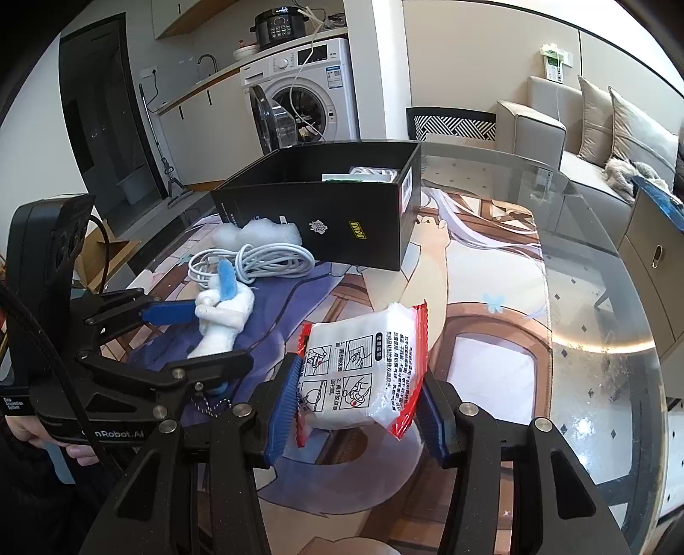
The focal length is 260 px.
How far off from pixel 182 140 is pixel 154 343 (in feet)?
7.208

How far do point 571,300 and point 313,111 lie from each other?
1.270 m

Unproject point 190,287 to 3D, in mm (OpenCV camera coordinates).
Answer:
(-167, -9, 230)

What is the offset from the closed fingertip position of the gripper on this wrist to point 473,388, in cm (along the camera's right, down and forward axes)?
(6.7, 1.7, 0.4)

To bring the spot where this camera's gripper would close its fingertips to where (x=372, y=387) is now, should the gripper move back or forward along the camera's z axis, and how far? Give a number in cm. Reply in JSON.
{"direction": "back", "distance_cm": 3.8}

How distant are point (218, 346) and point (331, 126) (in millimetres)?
1209

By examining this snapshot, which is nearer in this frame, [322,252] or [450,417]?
[450,417]

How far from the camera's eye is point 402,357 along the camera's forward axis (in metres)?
0.098

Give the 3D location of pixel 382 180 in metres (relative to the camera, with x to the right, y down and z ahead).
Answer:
(0.025, -0.105, 0.223)

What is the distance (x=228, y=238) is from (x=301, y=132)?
118.9 cm

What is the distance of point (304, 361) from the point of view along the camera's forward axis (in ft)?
0.382

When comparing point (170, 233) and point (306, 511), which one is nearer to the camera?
point (306, 511)

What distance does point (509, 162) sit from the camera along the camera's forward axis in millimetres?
429

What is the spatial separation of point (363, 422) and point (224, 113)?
1.875 meters

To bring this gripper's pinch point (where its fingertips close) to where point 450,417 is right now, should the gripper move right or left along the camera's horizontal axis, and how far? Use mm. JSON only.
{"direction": "right", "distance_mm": 30}

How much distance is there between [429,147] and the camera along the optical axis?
0.490 metres

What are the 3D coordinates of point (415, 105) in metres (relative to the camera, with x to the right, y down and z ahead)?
(0.372, -1.166, 1.266)

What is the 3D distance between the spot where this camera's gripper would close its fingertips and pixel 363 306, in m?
0.064

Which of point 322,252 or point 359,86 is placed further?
point 359,86

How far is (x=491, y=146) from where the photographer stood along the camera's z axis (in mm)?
1232

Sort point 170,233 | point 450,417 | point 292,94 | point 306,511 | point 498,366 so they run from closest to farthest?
1. point 450,417
2. point 306,511
3. point 498,366
4. point 170,233
5. point 292,94

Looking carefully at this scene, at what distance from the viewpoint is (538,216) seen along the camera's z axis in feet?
0.847

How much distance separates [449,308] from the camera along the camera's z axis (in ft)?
0.576

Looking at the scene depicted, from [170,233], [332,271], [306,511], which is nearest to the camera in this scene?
[306,511]

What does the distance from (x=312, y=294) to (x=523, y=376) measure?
16.0cm

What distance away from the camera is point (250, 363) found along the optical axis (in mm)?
147

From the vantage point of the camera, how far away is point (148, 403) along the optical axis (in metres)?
0.080
